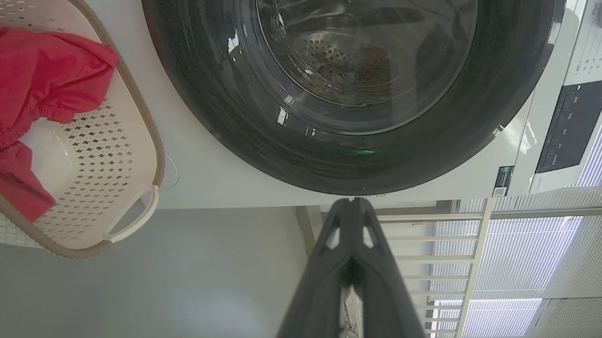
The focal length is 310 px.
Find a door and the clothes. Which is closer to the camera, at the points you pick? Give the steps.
Door: pixel (197, 92), depth ≈ 40.0 cm
Clothes: pixel (0, 81), depth ≈ 29.0 cm
Compare the depths: 29.0 < 40.0
Answer: clothes
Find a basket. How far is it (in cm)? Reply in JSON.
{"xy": [134, 144], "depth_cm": 46.5}
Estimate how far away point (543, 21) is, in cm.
33.2
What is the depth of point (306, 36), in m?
0.423
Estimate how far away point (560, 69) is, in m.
0.407
